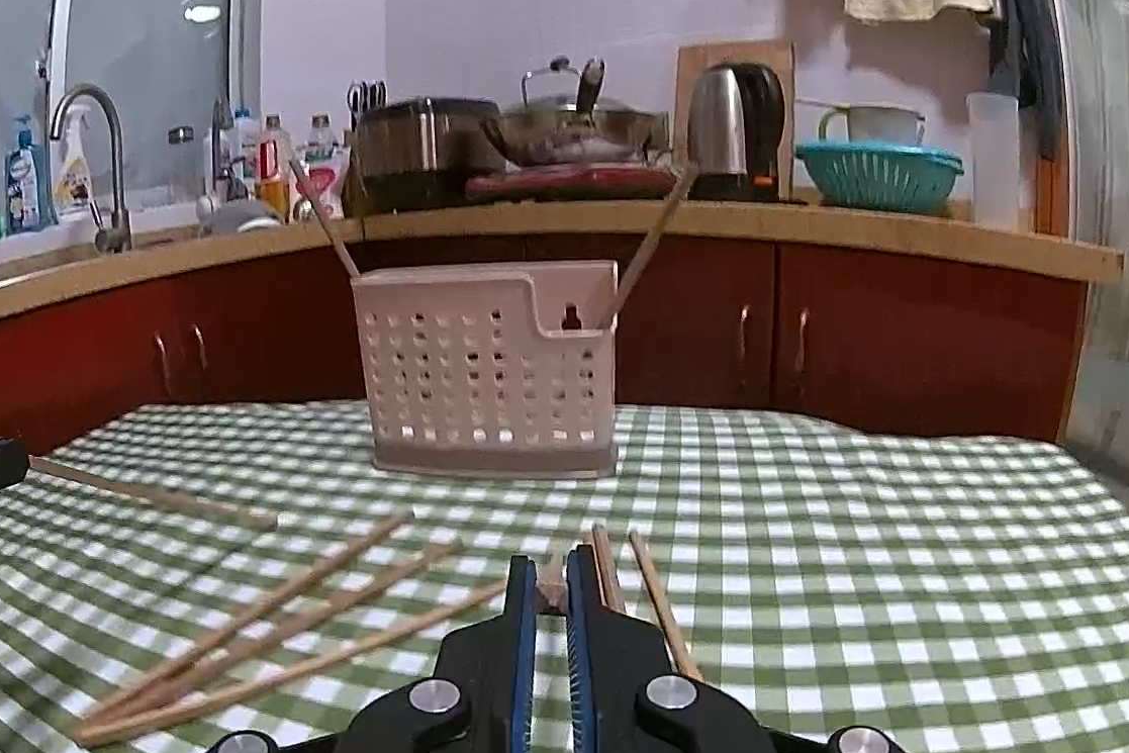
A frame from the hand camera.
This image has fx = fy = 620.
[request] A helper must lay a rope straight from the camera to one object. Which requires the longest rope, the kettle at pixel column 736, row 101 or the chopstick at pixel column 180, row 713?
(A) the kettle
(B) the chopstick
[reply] A
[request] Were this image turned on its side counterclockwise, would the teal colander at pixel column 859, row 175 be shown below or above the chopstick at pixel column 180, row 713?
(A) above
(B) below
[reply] A
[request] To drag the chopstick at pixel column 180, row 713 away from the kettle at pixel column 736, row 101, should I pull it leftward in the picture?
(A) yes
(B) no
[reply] A
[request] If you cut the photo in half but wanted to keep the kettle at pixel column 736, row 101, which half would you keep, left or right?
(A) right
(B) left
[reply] A
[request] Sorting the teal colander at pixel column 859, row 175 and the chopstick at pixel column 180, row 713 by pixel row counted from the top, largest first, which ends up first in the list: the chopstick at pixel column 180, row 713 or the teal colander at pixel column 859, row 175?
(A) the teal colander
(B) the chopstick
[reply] B
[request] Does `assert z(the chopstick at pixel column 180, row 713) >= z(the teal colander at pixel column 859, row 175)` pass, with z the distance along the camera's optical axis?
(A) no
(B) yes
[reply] A
